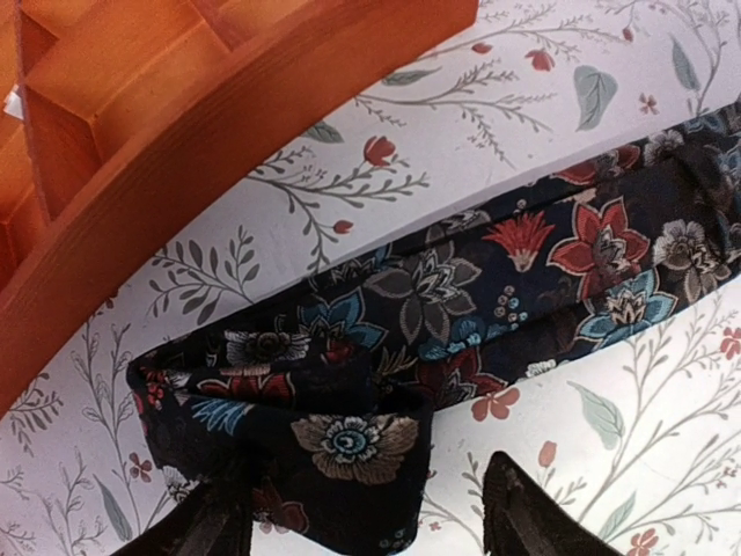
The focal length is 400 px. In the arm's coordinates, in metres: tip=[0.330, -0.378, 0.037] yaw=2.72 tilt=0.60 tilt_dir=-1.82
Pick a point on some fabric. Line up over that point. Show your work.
Fabric: at (296, 404)
Spot straight below the gripper: (367, 472)
Offset right in the picture ≈ -0.015 m
Offset up in the picture ≈ 0.021 m
Picture right, in the arm's axes = (cos(yaw), sin(yaw)) = (cos(2.72), sin(2.72)) = (-0.912, 0.409)
Picture up, in the arm's axes = (-sin(yaw), cos(yaw)) = (-0.409, -0.912)
Move = offset right × picture right + offset up × picture up = -0.015 × (-0.912, 0.409) + 0.021 × (-0.409, -0.912) = (0.005, -0.025) m
Target = tip + move = (0.330, -0.378) + (0.005, -0.025) = (0.335, -0.403) m
Length of the move = √(0.005² + (-0.025)²) = 0.025 m
Lined up already (within 0.02 m)? 0.025 ≥ 0.02, so no
